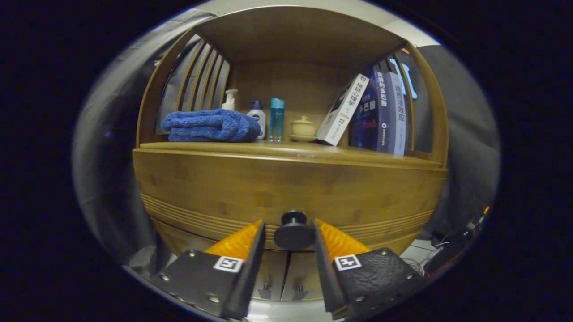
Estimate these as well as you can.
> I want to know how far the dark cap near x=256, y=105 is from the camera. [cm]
approximately 40.9 centimeters
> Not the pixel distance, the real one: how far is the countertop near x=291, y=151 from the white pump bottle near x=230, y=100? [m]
approximately 0.382 meters
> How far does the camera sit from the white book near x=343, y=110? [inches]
approximately 12.4 inches
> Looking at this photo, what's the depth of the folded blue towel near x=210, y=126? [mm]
approximately 201 millimeters
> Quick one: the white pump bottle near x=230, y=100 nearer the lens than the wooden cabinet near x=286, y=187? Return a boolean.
false
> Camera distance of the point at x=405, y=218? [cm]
approximately 16.1 centimeters
